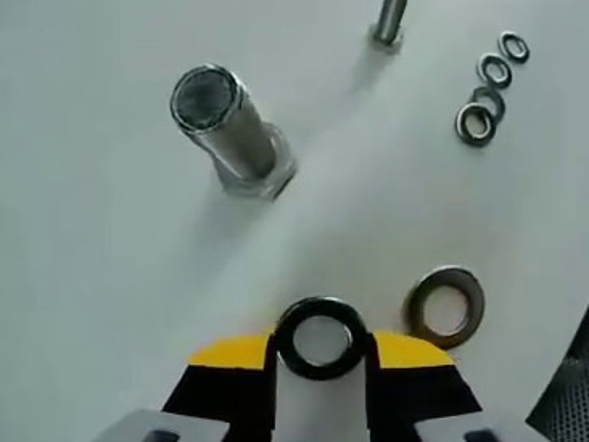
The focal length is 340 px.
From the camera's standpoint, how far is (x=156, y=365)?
0.459 feet

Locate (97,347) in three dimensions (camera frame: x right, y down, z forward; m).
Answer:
(-0.099, 0.066, 0.143)

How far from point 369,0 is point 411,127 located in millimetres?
73

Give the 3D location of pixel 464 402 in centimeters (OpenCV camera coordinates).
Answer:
(3.8, 4.4, 6.5)

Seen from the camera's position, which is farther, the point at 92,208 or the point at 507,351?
the point at 92,208

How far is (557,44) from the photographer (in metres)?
0.13

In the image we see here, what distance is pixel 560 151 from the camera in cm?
13.1

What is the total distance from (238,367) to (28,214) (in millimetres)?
156

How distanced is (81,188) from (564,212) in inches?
9.51

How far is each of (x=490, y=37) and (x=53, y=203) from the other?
0.814ft

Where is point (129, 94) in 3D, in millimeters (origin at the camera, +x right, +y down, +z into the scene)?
(-85, -62, 150)

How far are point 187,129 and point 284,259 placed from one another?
7.6 cm

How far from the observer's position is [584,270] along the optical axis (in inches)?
4.95

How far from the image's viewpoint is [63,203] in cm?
15.0

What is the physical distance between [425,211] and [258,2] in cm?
13.2

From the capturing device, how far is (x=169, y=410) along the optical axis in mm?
68

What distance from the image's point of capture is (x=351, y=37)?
143 mm

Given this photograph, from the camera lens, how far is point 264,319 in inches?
5.42

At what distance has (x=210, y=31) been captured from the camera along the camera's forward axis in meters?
0.15
